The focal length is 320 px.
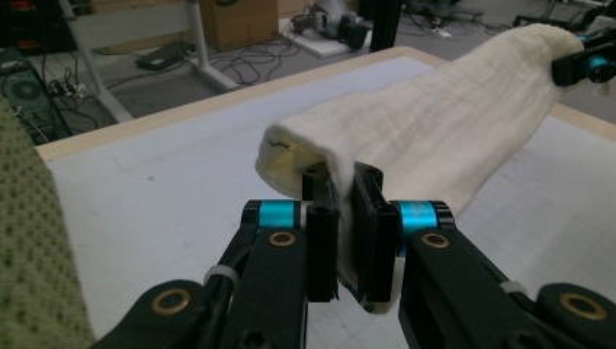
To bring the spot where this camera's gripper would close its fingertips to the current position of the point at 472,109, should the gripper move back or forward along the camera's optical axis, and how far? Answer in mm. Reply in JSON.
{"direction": "forward", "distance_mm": 78}

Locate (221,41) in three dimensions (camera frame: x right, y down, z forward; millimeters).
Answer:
(-627, -961, 2269)

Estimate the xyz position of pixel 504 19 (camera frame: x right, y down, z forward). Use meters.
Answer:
(2.020, -1.592, 3.214)

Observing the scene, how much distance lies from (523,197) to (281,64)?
80.39 inches

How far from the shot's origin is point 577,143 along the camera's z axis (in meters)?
0.412

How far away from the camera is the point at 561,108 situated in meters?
0.509

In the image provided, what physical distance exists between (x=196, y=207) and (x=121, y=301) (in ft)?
0.331

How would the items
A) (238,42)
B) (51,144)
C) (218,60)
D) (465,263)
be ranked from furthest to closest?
(238,42), (218,60), (51,144), (465,263)

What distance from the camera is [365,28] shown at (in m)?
2.327

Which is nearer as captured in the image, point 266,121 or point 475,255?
point 475,255

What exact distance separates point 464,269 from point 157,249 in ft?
0.866

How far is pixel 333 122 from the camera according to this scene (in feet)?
0.432

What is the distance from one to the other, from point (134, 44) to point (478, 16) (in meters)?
3.194

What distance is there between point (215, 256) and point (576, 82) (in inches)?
12.83

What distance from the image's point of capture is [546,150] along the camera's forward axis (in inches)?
15.58

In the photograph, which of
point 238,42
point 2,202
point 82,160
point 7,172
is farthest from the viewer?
point 238,42

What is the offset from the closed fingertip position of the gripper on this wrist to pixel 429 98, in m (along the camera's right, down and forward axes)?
(0.060, -0.051, 0.067)

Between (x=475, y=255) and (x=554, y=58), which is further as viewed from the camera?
(x=554, y=58)

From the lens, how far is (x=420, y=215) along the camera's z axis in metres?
0.081

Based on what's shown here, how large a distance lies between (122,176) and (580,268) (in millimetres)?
441

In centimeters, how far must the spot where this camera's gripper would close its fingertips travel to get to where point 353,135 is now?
3.7

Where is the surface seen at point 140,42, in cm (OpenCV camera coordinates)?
(-119.6, -93.7, 222.8)

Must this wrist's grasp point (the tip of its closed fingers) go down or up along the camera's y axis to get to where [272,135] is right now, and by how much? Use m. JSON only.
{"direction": "up", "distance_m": 0.022}

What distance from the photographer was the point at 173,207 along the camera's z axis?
0.995 feet

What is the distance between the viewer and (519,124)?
208 millimetres

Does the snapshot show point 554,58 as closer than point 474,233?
Yes

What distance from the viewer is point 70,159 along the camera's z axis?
0.353 meters
